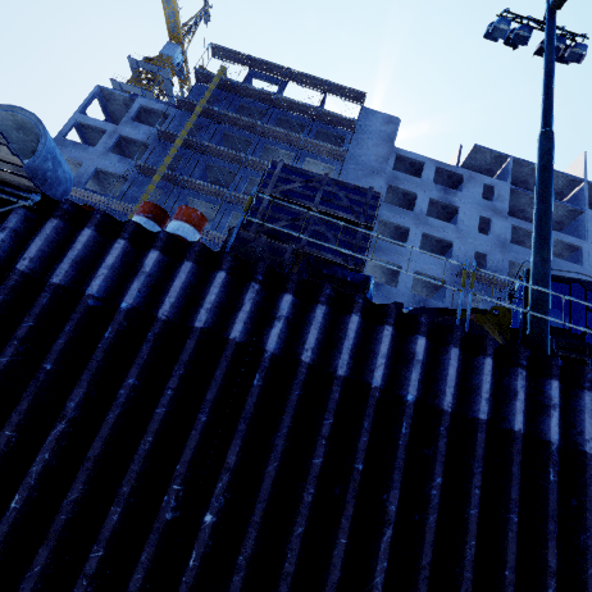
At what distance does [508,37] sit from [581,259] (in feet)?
103

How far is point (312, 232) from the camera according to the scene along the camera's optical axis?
743cm

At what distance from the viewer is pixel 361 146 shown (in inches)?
1522

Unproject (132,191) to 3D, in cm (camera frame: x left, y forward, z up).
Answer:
(1338, 3431, 866)

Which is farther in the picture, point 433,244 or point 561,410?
point 433,244

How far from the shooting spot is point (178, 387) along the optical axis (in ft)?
17.3

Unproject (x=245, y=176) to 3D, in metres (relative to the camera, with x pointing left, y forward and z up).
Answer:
(4.38, 36.00, 10.58)

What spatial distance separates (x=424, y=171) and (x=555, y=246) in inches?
577

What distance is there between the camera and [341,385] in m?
5.43

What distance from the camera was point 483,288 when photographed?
110 feet

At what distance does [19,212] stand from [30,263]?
33.8 inches

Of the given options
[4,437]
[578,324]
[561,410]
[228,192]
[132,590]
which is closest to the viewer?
[132,590]

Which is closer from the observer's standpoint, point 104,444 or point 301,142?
point 104,444

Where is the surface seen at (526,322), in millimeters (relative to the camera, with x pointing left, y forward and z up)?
(-5921, 10248, -664)

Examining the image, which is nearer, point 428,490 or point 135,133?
point 428,490

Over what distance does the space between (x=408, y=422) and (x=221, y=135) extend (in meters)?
37.2

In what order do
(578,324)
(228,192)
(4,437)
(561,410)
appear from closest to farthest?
(4,437), (561,410), (578,324), (228,192)

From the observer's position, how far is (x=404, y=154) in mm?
38799

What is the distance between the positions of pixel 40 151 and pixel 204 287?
396cm

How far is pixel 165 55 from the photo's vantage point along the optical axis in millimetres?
57014

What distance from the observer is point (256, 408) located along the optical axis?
5.26 m

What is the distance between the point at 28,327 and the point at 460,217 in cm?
3688

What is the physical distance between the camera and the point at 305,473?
5006 millimetres
